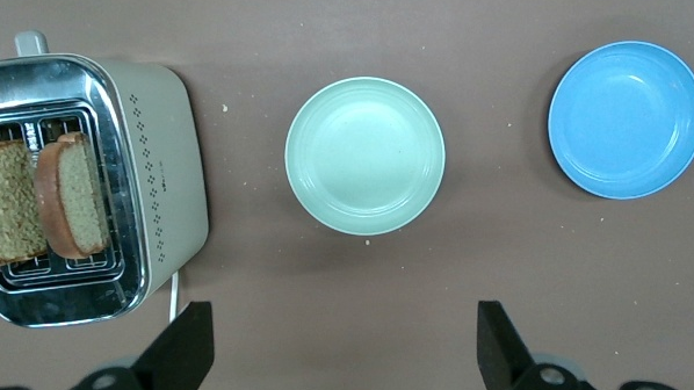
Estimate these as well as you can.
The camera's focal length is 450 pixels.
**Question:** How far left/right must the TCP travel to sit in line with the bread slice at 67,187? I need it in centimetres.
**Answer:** 24.5 cm to the left, roughly.

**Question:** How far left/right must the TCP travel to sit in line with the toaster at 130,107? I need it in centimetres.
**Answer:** 22.1 cm to the left, roughly.

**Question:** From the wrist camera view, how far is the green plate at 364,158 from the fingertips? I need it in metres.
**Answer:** The gap is 0.416 m.

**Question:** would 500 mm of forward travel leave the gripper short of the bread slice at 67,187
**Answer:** No

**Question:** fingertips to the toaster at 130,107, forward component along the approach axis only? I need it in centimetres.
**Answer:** Estimated 26.4 cm.

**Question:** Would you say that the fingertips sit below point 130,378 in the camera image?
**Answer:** No.

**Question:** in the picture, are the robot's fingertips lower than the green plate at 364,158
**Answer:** Yes.

